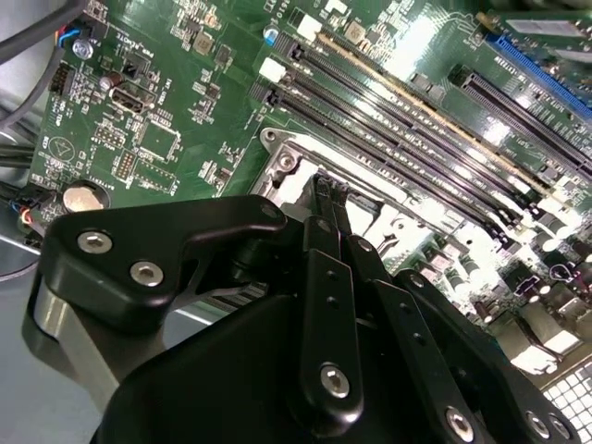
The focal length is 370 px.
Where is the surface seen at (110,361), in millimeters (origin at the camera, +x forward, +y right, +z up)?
(64, -33, -25)

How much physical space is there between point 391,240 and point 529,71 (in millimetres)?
99

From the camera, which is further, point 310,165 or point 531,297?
point 531,297

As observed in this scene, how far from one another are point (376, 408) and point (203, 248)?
0.176 feet

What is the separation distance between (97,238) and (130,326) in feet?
0.064

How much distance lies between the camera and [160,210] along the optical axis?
91 mm

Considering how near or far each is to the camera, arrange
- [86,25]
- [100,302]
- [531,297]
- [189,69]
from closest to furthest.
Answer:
[100,302] < [86,25] < [189,69] < [531,297]

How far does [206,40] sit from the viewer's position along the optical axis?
15.2cm

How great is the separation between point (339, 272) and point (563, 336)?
0.183 m

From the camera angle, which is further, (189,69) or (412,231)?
(412,231)

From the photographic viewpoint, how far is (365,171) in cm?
18.3

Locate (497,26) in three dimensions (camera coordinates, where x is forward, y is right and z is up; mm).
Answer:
(137, 77, 73)

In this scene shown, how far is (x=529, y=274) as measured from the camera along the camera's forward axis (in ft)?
0.674

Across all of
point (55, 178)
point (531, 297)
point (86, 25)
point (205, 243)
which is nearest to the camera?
point (205, 243)

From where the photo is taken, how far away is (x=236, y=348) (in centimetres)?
7.1

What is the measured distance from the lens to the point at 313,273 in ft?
0.300

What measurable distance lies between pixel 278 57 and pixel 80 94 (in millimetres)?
92

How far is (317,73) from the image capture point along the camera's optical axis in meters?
0.157

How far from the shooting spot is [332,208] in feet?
0.478

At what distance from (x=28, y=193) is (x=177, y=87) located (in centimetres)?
9.2

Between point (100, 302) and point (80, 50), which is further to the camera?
point (80, 50)

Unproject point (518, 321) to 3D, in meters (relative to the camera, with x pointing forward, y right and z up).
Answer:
(0.223, 0.138, -0.063)

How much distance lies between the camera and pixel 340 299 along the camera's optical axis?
87 millimetres
